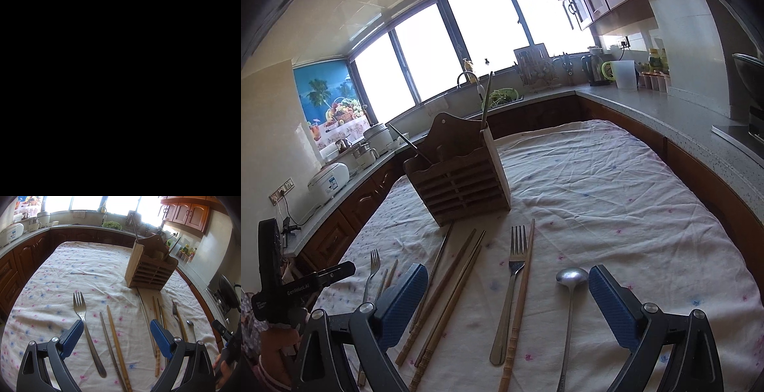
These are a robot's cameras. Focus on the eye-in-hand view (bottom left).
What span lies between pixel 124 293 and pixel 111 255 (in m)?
0.257

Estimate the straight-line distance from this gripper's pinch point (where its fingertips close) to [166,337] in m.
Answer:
0.075

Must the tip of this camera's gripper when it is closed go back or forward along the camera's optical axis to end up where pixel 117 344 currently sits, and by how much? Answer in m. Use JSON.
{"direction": "forward", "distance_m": 0.034}

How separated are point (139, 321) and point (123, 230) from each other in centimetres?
150.8

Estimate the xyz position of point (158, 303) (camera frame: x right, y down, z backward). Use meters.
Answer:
(0.137, 0.027, -0.280)

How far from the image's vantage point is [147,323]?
0.217 m

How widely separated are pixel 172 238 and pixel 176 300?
5.319 ft

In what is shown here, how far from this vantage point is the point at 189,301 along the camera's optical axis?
0.353 meters

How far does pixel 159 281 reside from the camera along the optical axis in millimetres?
299

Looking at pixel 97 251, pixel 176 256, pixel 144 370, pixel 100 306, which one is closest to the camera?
pixel 144 370

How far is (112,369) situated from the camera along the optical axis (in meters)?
0.127

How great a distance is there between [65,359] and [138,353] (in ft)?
0.462

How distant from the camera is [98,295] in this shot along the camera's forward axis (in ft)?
0.796

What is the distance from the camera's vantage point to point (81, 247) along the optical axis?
1.471 feet

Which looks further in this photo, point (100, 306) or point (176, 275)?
point (176, 275)

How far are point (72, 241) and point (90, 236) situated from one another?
262 millimetres

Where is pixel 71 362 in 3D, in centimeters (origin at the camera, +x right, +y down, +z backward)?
(-7.9, 11.8, -11.7)

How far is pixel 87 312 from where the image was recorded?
0.658ft

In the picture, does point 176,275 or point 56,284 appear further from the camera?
point 176,275

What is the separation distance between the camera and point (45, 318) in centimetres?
15.5

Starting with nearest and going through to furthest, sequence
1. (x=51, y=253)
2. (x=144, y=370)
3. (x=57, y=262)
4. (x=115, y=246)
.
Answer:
1. (x=144, y=370)
2. (x=57, y=262)
3. (x=115, y=246)
4. (x=51, y=253)

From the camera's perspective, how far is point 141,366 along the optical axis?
139mm

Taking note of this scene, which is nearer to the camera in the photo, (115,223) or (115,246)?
(115,246)

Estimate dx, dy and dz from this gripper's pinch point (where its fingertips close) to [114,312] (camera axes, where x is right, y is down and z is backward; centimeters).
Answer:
(-0.4, 0.6, -8.7)

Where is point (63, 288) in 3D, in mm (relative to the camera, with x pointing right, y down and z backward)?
(-146, -19, -227)

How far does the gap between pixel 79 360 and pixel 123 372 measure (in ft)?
0.272

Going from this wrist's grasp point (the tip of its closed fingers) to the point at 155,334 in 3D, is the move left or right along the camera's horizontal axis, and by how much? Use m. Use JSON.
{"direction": "right", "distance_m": 0.046}
